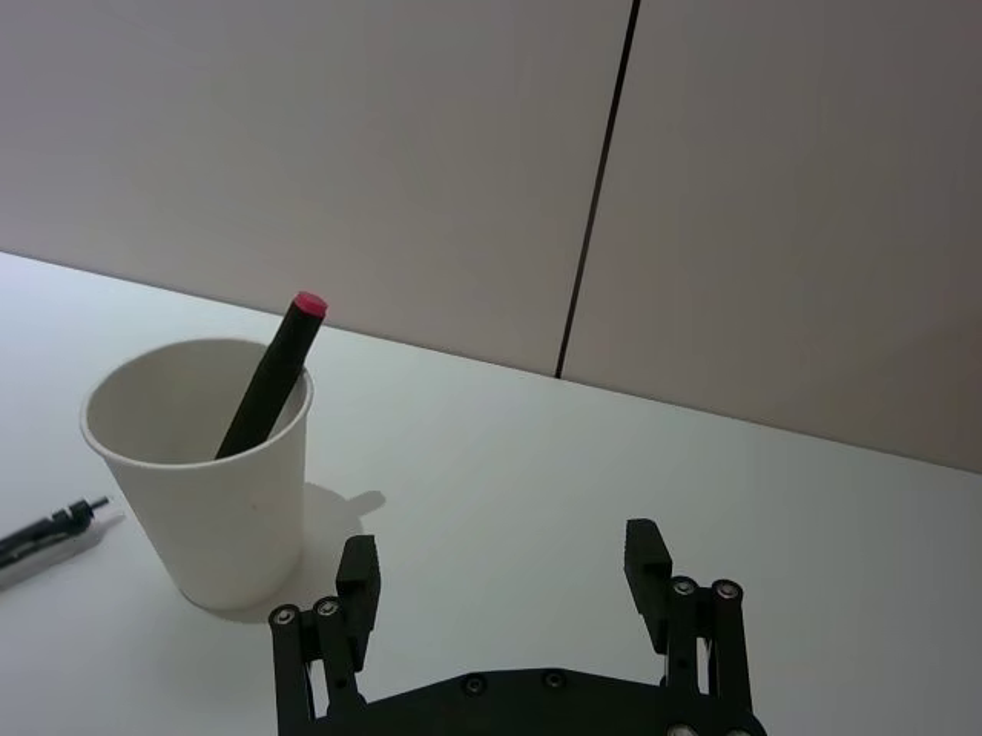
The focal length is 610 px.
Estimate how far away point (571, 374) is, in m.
0.49
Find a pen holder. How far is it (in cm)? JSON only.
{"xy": [220, 520], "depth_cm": 26.6}
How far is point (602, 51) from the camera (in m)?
0.35
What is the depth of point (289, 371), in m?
0.27
